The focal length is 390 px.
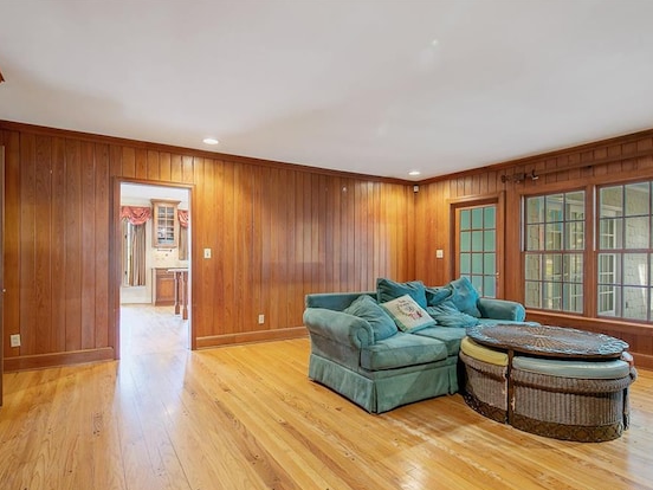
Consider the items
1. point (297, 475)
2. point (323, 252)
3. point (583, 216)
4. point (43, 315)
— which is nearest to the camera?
point (297, 475)

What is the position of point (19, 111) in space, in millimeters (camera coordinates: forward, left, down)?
(3457, 2836, -1228)

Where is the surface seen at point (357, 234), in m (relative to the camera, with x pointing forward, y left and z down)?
(6.23, -0.50, -0.16)

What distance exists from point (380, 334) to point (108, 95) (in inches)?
117

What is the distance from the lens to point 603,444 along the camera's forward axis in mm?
2514

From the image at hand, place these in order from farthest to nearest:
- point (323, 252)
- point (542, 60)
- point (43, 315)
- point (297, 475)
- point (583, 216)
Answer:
point (323, 252), point (583, 216), point (43, 315), point (542, 60), point (297, 475)

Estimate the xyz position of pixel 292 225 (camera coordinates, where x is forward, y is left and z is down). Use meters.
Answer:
(5.55, 0.49, -0.28)

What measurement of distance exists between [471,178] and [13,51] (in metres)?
5.53

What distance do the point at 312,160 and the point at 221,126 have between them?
1.72 meters

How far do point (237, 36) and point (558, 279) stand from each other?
4.71 meters

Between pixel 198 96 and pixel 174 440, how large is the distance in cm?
258

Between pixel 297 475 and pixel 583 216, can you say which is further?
pixel 583 216

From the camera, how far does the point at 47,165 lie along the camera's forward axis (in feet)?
12.9

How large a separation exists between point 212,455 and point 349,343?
4.15 ft

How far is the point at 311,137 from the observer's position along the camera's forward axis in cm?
430

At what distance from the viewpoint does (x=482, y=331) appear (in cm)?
315

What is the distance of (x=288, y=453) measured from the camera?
2332 millimetres

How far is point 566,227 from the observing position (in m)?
4.94

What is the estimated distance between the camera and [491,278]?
19.1 feet

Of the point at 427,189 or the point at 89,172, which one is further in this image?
the point at 427,189

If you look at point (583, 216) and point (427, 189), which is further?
point (427, 189)

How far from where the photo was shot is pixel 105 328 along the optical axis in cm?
419

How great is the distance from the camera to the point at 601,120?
3792 millimetres
